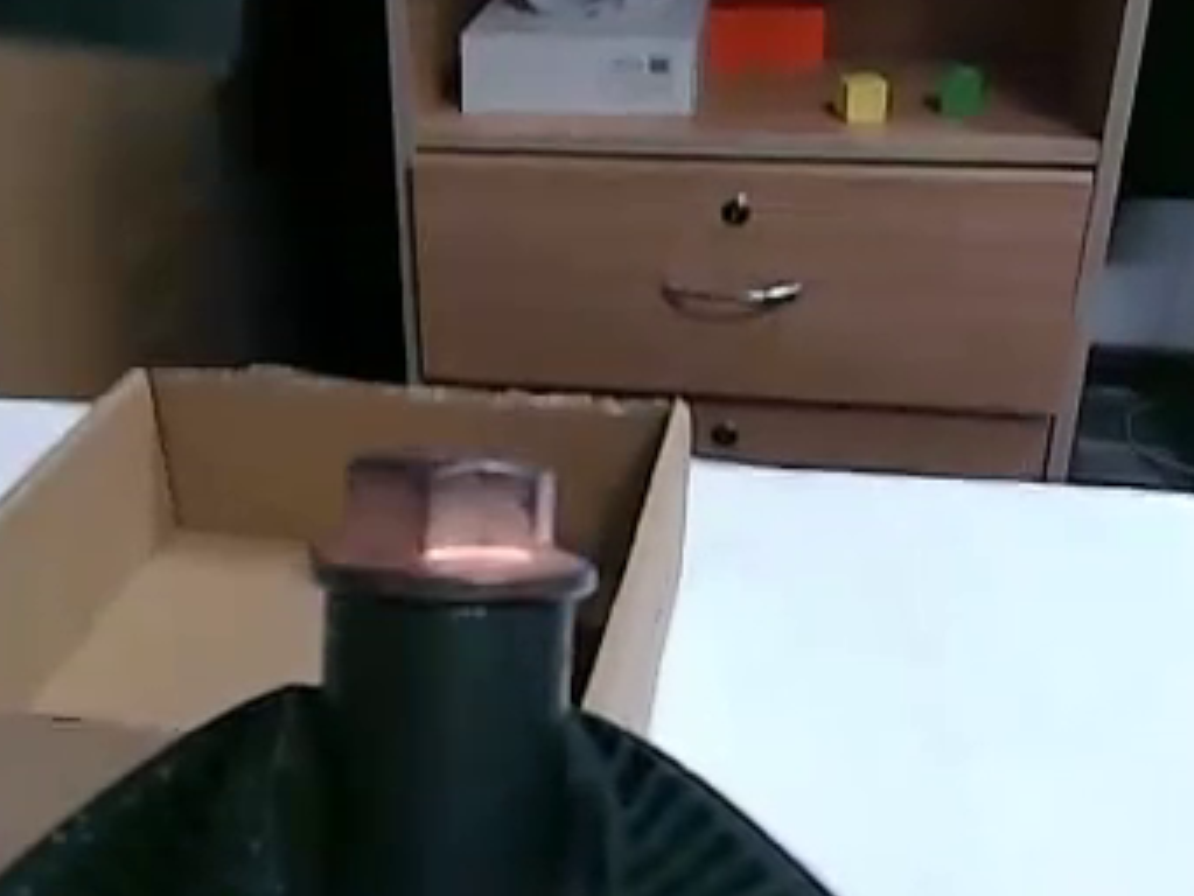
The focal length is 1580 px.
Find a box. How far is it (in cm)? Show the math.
Position in the image: (625, 61)
Edges: (463, 47), (702, 47)
Apparent span = 702 − 463 = 239 px
Real span ≈ 16.4 cm
Depth = focal length × real span ÷ apparent span = 1580 × 16.4 ÷ 239 = 108.4 cm
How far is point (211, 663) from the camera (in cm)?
38.0
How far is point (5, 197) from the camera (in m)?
1.174
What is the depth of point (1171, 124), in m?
1.446
